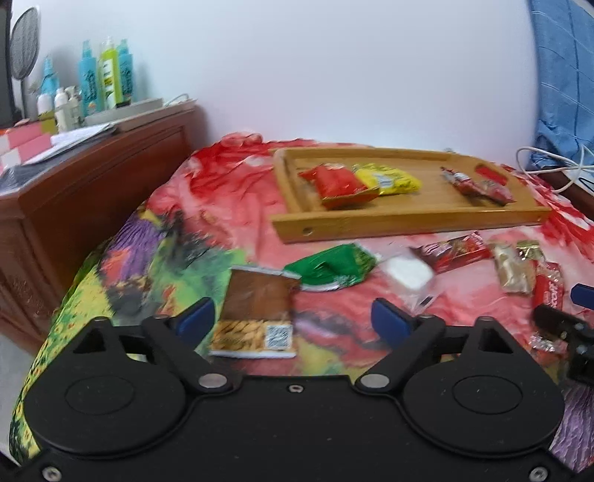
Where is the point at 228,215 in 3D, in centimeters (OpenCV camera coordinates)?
(-7.1, -2.1, 29.3)

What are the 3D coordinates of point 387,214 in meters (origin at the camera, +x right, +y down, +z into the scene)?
(0.083, -0.018, 0.240)

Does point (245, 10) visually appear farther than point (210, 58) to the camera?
No

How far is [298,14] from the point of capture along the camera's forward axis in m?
0.493

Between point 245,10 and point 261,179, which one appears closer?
point 261,179

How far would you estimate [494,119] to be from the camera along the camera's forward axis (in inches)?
22.25

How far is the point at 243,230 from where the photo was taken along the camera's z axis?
10.11 inches

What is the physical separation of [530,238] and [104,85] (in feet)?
2.672

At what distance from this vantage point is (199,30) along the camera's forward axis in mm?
516

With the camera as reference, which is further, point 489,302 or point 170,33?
point 170,33

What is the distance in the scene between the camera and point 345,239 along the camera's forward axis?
0.823 ft

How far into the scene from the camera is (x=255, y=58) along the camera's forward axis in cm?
55.7

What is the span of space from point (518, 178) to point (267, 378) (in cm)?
71.9

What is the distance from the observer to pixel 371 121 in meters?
0.621

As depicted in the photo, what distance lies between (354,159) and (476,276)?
0.300 m

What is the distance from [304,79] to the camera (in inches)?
22.88

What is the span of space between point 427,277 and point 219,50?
2.170ft
